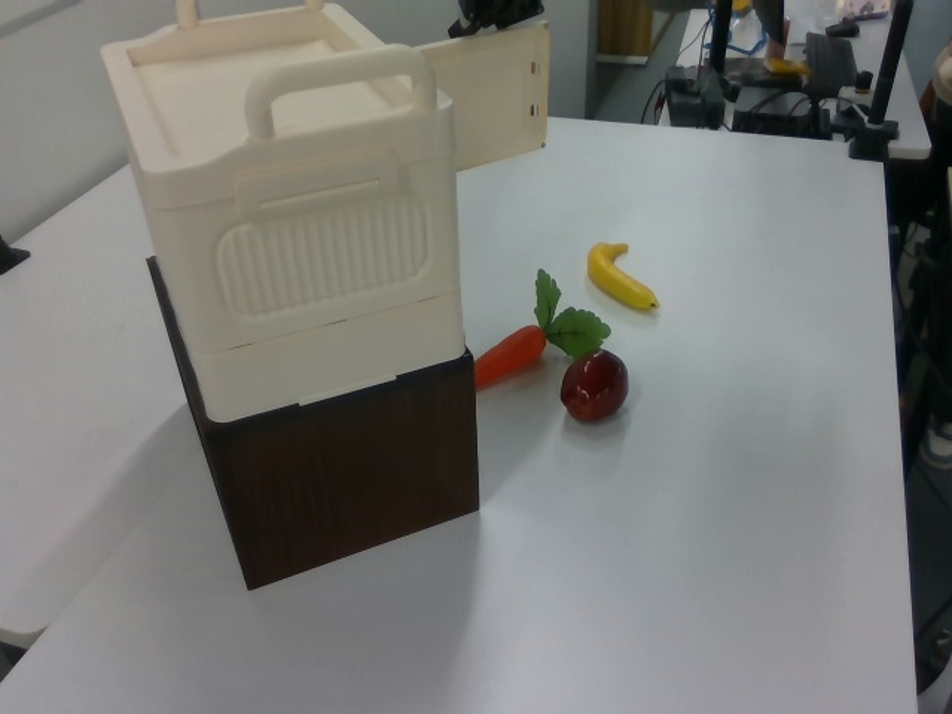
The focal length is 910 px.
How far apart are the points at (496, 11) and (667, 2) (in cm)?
24.7
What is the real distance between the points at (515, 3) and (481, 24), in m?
0.052
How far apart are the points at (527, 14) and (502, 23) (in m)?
0.031
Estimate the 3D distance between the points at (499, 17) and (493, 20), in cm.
0.8
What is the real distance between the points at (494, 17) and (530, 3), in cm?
4.6
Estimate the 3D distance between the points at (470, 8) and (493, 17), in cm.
3.9
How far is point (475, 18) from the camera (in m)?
1.030
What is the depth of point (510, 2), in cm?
101.8
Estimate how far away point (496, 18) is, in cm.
104.3
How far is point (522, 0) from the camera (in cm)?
101.6
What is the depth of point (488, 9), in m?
1.015
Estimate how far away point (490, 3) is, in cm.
101.0
